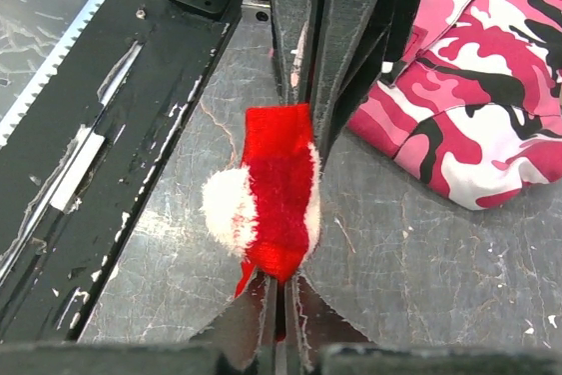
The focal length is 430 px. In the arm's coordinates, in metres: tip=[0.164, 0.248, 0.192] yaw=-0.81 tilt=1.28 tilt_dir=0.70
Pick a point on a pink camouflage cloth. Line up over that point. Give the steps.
Pink camouflage cloth: pixel (461, 118)
Where the gripper would land: (282, 265)
Error right in the picture ~ 0.184 m
Error up in the picture ~ 0.180 m
Picture right, in the arm's axes = (cos(yaw), sin(yaw)) = (cos(-0.81), sin(-0.81)) = (0.689, -0.724)
Picture up, in the arm's axes = (-sin(yaw), cos(yaw)) = (0.724, 0.689)
Move = error right * picture right + error up * picture up = 0.184 * (0.689, -0.724) + 0.180 * (0.724, 0.689) = (0.257, -0.009) m
Goal = tip + move = (0.164, 0.248) + (0.257, -0.009) = (0.421, 0.239) m
Distance to move = sqrt(0.257**2 + (-0.009)**2) = 0.257 m
Lined up already (within 0.02 m)? 0.257 >= 0.02, so no
